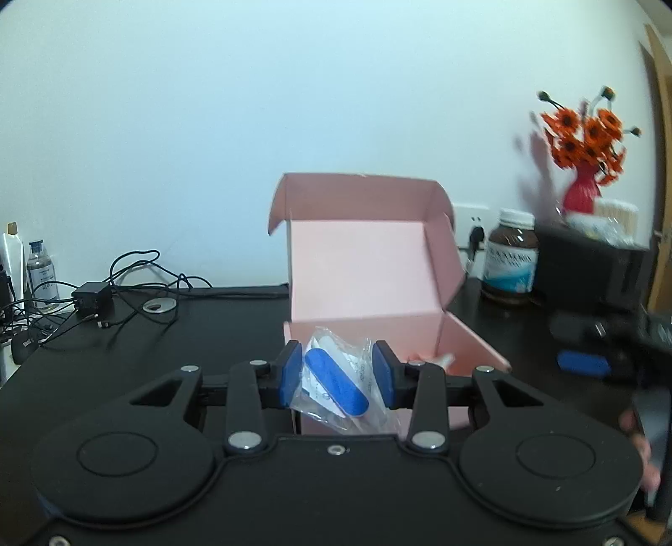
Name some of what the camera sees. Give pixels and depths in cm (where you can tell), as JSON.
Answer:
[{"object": "open pink cardboard box", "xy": [361, 269], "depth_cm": 33.5}, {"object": "clear plastic packet", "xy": [336, 380]}]

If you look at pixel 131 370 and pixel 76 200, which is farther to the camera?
pixel 76 200

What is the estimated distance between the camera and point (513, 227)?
485mm

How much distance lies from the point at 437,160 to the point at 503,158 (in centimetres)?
19.1

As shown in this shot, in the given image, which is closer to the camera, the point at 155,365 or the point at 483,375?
the point at 483,375

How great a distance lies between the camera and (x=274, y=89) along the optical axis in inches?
19.66

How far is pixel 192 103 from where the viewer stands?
47.2 cm

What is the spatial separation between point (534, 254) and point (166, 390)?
564mm

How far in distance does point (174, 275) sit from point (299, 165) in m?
0.312

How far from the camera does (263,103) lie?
0.502m

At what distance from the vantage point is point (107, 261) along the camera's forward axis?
19.91 inches

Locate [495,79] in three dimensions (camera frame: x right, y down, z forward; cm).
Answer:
(37.8, -46.5, 57.5)

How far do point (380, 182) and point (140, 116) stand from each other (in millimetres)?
480

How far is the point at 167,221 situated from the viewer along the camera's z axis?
52.0 cm

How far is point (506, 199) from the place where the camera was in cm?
66.2

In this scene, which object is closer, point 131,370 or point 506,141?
point 131,370

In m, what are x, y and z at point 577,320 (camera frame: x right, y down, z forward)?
(0.421, 0.081, 0.427)

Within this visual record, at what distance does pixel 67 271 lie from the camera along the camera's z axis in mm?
485
